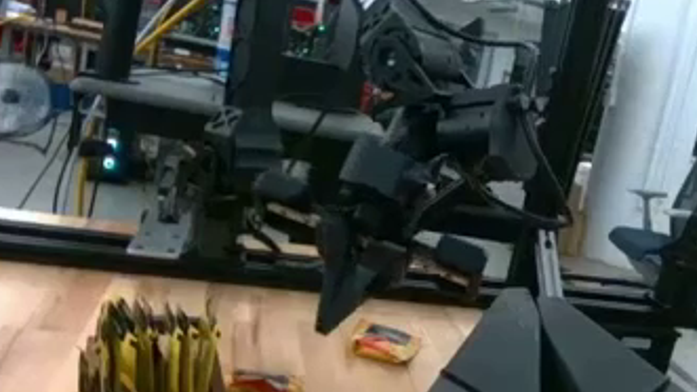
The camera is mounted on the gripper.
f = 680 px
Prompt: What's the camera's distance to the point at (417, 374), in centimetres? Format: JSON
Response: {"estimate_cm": 58.6}

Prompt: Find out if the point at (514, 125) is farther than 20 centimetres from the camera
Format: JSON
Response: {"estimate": true}

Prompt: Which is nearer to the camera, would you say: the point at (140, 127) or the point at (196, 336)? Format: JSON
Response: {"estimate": "point at (196, 336)"}

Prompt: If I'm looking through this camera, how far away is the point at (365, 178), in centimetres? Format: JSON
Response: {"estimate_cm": 49.9}

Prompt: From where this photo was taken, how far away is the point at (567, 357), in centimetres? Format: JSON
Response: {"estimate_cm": 7.9}

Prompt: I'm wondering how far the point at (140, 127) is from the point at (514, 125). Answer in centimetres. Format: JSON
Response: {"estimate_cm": 62.9}

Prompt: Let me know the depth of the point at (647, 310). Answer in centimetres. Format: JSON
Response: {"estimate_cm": 79.6}

